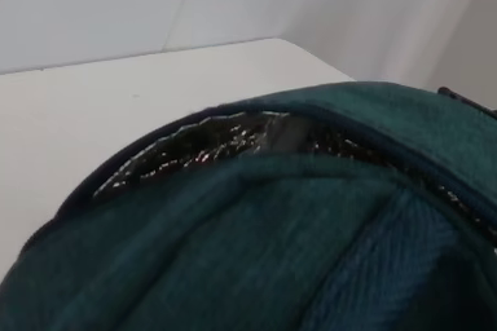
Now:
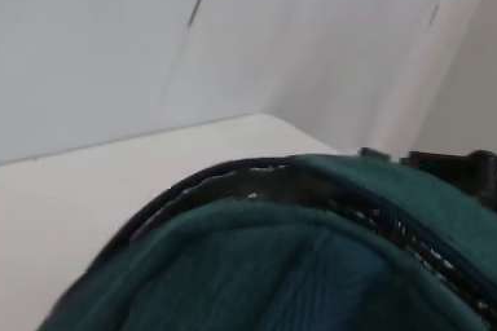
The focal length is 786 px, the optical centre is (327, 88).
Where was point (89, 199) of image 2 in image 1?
[105, 113]
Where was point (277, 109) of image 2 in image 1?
[293, 35]
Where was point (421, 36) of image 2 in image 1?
out of view
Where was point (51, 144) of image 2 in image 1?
[66, 57]
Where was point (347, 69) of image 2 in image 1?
out of view
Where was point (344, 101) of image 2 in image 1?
[361, 31]
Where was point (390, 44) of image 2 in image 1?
out of view
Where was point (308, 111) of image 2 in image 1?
[324, 39]
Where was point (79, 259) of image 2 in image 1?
[94, 170]
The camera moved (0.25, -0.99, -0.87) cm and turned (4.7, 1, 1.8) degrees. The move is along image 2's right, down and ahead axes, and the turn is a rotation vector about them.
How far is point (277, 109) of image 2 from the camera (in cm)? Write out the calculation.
Match in image 1: (293, 35)
Lens distortion: small
Without the rotation = (293, 35) rotated by (-4.7, -1, -1.8) degrees = (279, 101)
Shift in y = 101 - 109 = -8 px, too small to triangulate
Estimated depth ≈ 90.6 cm
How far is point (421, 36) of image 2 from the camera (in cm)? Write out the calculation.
Match in image 1: out of view, so can't triangulate
Estimated depth ≈ 132.9 cm
